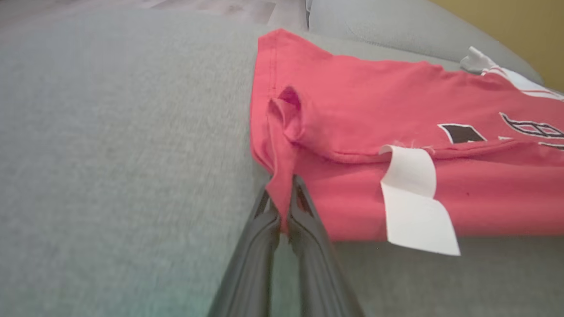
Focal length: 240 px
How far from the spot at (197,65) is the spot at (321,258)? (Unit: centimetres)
19.8 cm.
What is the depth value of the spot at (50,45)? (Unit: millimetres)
212 mm.
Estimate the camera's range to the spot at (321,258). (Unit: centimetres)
6.5 cm.
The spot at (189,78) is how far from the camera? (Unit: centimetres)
19.1 cm.
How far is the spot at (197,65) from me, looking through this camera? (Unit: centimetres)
20.7 cm.
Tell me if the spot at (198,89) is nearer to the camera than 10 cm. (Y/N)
N.
